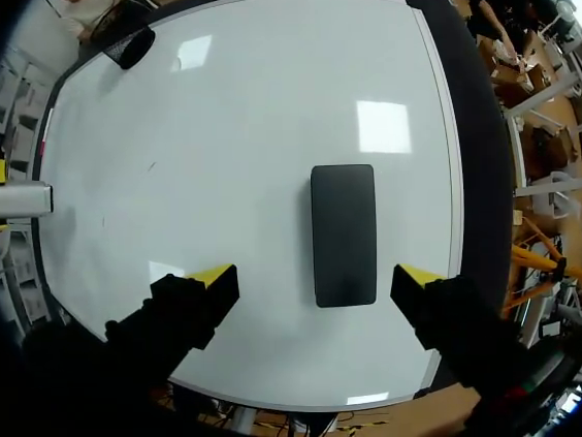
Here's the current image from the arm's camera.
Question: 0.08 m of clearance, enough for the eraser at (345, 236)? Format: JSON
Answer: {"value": true}

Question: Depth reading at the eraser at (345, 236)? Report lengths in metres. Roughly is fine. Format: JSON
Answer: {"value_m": 0.15}

